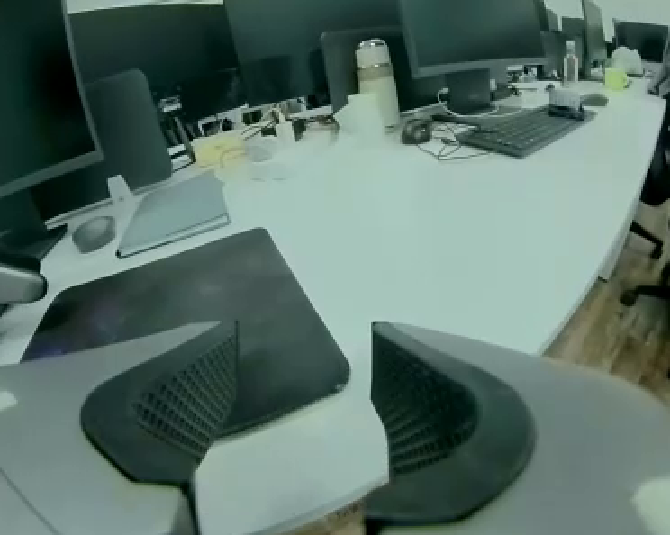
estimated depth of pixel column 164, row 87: 54.9 centimeters
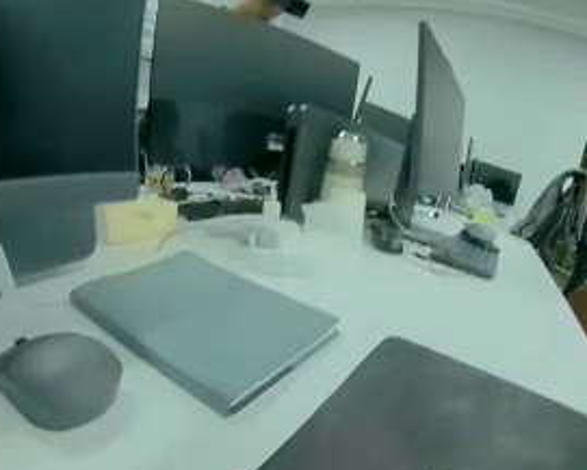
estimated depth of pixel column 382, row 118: 166.1 centimeters
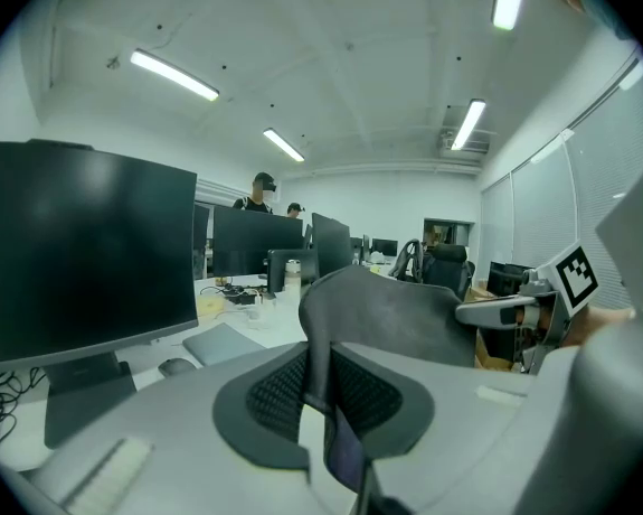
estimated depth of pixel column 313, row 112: 268.6 centimeters
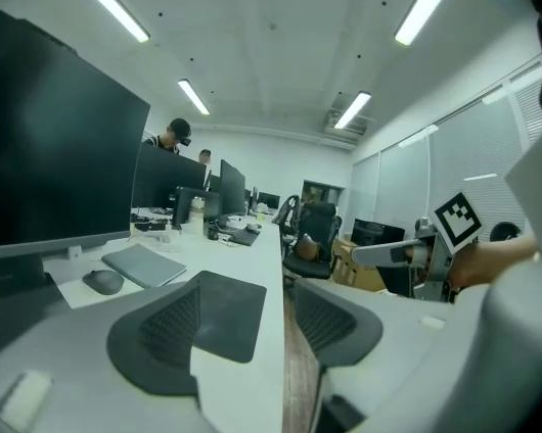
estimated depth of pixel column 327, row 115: 363.6 centimeters
